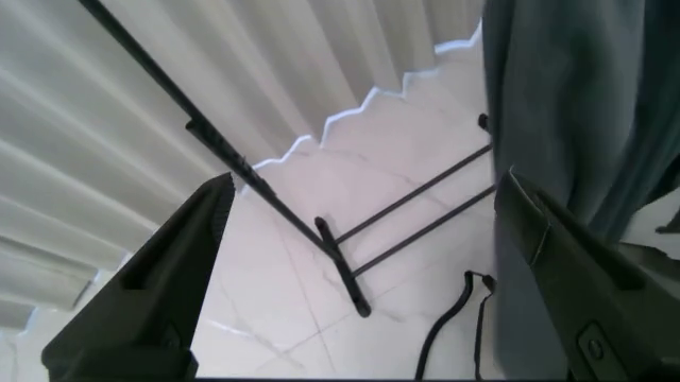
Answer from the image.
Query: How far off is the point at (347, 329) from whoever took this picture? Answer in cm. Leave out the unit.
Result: 107.6
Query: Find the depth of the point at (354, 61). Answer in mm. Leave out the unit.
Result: 1393
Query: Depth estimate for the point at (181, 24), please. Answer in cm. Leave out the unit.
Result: 106.1
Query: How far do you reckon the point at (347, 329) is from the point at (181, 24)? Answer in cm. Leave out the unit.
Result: 107.6
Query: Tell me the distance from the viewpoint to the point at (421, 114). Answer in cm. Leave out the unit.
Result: 142.0
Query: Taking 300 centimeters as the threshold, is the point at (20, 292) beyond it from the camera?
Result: no
